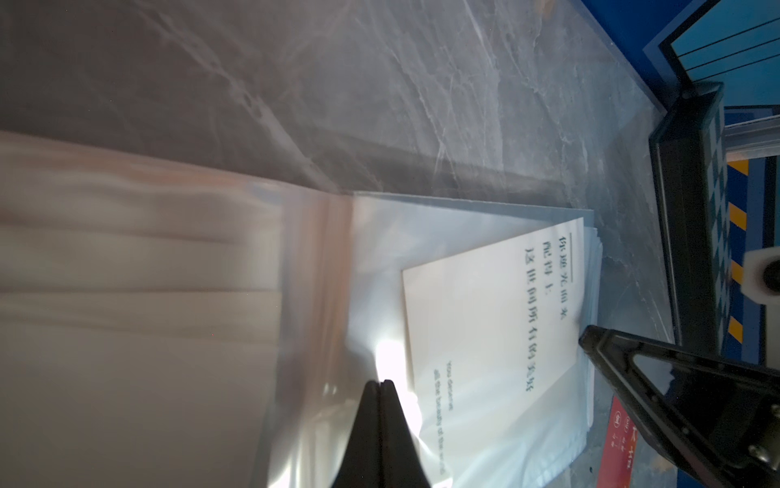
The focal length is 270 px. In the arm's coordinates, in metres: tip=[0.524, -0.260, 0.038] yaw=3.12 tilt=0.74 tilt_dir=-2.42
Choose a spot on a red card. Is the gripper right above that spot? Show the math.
Red card: pixel (618, 453)
Spot straight below the gripper: (358, 374)
Offset right in the picture ≈ 0.286 m
Offset up in the picture ≈ -0.144 m
Picture right, in the arm's axes = (cos(yaw), sin(yaw)) = (cos(3.12), sin(3.12)) = (-1.000, 0.022)
Picture up, in the arm's axes = (-sin(yaw), cos(yaw)) = (-0.022, -1.000)
Move = offset right * picture right + offset up * picture up = 0.286 * (-1.000, 0.022) + (-0.144) * (-0.022, -1.000) = (-0.283, 0.150) m
New position = tip + move = (0.524, -0.260) + (-0.283, 0.150) = (0.241, -0.110) m
Distance to move = sqrt((-0.283)^2 + 0.150^2) = 0.320 m
Lined up (within 0.02 m)? 0.320 >= 0.02, so no
